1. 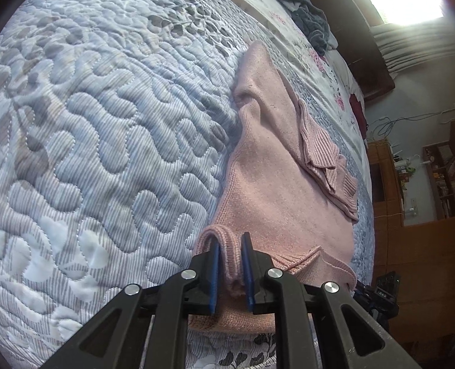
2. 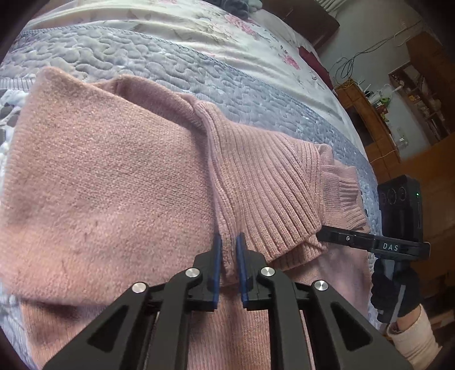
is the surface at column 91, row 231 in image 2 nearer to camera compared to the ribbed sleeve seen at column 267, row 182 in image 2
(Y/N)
Y
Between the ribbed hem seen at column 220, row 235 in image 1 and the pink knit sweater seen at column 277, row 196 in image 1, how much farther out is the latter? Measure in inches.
3.8 inches, approximately.
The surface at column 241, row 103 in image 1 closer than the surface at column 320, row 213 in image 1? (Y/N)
Y
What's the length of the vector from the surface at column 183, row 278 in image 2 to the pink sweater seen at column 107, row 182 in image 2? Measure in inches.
approx 2.7 inches
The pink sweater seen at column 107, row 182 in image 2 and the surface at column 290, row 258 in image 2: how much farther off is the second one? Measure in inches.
The surface at column 290, row 258 in image 2 sits 2.5 inches further back.
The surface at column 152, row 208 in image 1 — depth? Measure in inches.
I'd estimate 4.3 inches.
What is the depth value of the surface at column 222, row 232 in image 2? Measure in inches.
4.6 inches.
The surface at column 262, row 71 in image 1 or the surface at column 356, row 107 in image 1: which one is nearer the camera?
The surface at column 262, row 71 in image 1 is in front.
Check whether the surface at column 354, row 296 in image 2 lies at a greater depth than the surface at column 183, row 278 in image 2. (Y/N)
Y
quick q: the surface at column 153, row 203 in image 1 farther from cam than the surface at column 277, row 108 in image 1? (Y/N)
N
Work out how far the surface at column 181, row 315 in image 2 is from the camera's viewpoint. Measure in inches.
About 2.0 inches.
